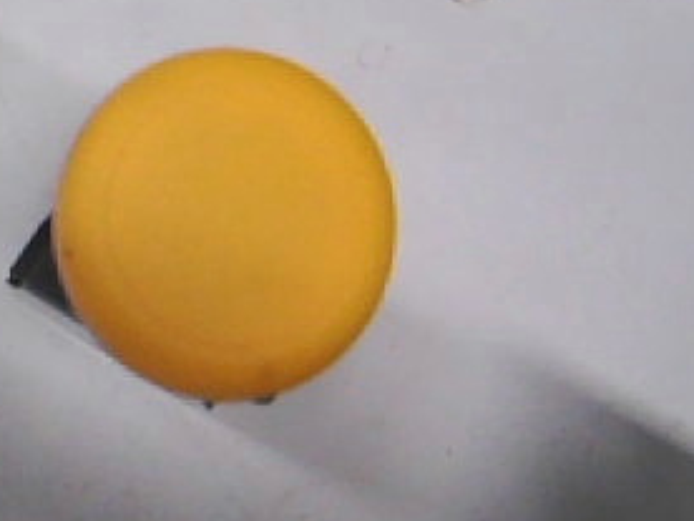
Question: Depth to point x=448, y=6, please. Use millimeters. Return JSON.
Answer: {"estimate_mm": 228}

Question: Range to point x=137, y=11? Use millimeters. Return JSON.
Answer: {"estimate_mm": 212}

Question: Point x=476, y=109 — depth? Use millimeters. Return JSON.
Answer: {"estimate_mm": 227}

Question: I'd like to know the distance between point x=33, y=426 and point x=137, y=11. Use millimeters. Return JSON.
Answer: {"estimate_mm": 71}

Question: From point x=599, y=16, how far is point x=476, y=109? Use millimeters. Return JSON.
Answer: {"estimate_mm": 33}

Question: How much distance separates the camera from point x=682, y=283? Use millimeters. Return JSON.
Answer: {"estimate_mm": 235}

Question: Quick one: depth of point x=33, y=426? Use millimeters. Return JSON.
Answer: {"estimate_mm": 201}

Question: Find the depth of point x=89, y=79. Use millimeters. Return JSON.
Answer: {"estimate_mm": 209}

